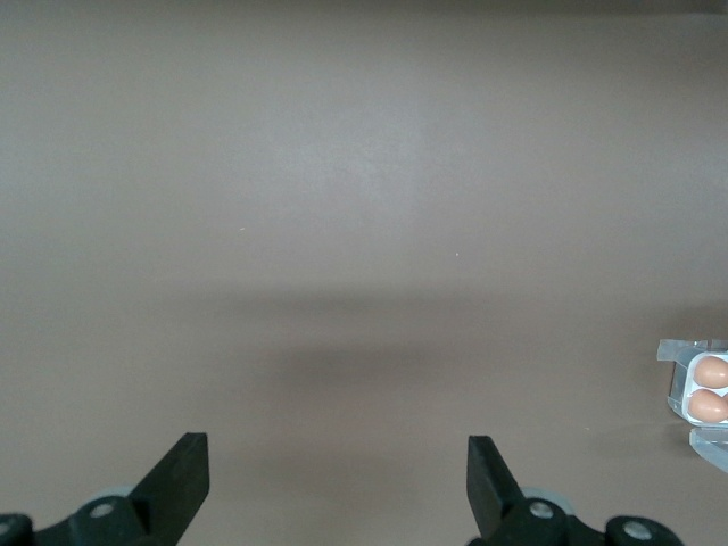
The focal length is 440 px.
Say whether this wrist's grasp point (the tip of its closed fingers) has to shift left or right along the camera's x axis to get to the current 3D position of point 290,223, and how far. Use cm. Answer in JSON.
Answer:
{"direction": "left", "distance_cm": 8.7}

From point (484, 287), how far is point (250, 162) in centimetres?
33.6

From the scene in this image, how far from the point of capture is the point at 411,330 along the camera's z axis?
580mm

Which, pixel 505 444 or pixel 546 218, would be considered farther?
pixel 505 444

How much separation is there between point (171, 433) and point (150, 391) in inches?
2.51

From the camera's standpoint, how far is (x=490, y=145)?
0.552m

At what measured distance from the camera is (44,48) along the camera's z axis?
0.518 m

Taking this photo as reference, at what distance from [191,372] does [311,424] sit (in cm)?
17.2

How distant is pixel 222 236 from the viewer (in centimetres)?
55.5

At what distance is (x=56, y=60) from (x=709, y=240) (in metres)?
0.850

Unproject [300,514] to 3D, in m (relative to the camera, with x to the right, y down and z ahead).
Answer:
(-0.093, 0.330, 0.610)

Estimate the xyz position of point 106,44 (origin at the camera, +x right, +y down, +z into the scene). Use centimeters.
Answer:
(-31.1, -27.7, 52.0)

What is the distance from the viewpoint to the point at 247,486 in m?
0.601

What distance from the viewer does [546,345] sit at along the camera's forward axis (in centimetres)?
58.9

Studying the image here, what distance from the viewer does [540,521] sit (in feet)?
0.327

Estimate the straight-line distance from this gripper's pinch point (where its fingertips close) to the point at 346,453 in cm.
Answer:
47.0

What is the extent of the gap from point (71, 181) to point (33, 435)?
0.340 meters

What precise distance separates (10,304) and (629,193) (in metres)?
0.807

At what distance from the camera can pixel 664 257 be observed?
578 millimetres

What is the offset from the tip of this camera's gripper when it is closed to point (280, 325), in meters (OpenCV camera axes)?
(-0.103, 0.000, 0.409)

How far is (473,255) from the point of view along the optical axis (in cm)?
56.9

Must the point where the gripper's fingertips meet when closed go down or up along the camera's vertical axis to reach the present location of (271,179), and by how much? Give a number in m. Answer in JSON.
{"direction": "up", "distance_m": 0.185}

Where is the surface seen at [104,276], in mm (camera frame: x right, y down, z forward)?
(-335, -1, 557)

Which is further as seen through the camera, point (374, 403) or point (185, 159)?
point (374, 403)

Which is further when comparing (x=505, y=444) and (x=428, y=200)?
(x=505, y=444)
